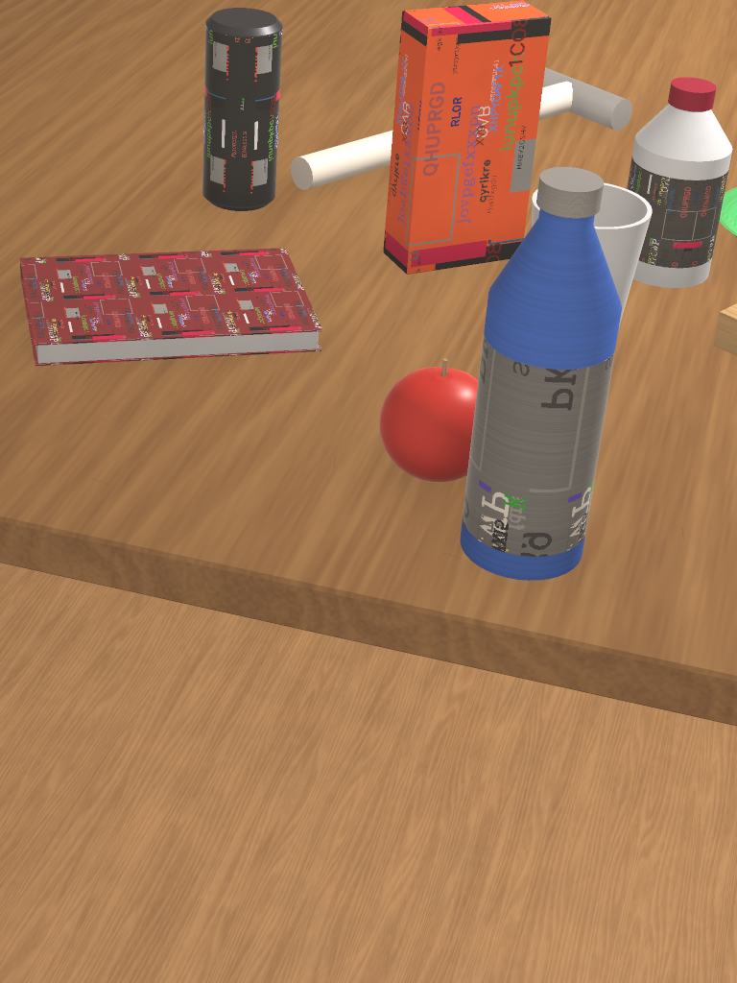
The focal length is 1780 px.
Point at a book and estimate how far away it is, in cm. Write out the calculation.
Pixel: (166, 306)
Opposite edges: (26, 312), (307, 297)
Span in pixels = √((307 − 26)² + (312 − 297)²) = 281 px
Actual span ≈ 17.7 cm
Depth = focal length × actual span / span in pixels = 1780 × 17.7 / 281 = 112.1 cm
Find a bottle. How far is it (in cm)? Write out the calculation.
Pixel: (542, 389)
Opposite edges: (512, 578), (575, 167)
Span in pixels = √((575 − 512)² + (578 − 167)²) = 416 px
Actual span ≈ 21.2 cm
Depth = focal length × actual span / span in pixels = 1780 × 21.2 / 416 = 90.7 cm
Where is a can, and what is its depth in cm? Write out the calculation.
Pixel: (241, 107)
Opposite edges: (240, 210), (244, 8)
Span in pixels = √((244 − 240)² + (210 − 8)²) = 202 px
Actual span ≈ 14.0 cm
Depth = focal length × actual span / span in pixels = 1780 × 14.0 / 202 = 123.4 cm
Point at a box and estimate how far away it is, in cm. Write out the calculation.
Pixel: (463, 133)
Opposite edges: (392, 131), (535, 143)
Span in pixels = √((535 − 392)² + (143 − 131)²) = 144 px
Actual span ≈ 9.8 cm
Depth = focal length × actual span / span in pixels = 1780 × 9.8 / 144 = 121.1 cm
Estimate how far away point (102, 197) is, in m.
1.28
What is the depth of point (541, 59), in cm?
116.6
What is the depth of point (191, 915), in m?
1.62
